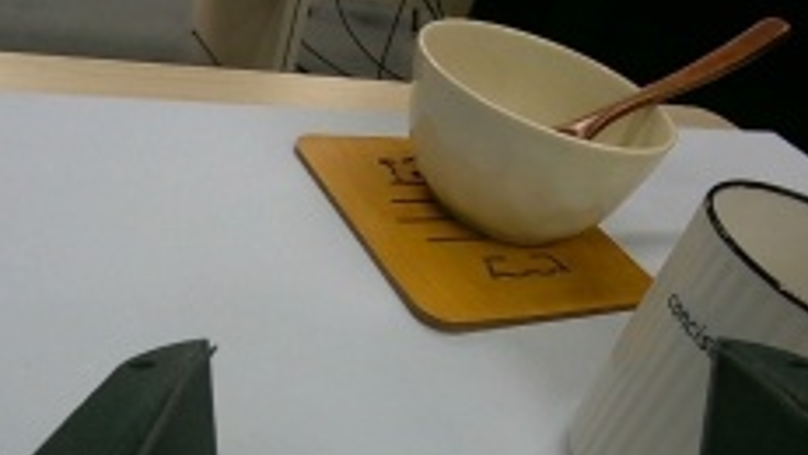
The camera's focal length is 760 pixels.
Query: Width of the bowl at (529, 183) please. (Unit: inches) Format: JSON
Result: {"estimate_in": 3.9}
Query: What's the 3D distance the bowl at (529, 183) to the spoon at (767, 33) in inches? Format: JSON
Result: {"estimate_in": 6.1}
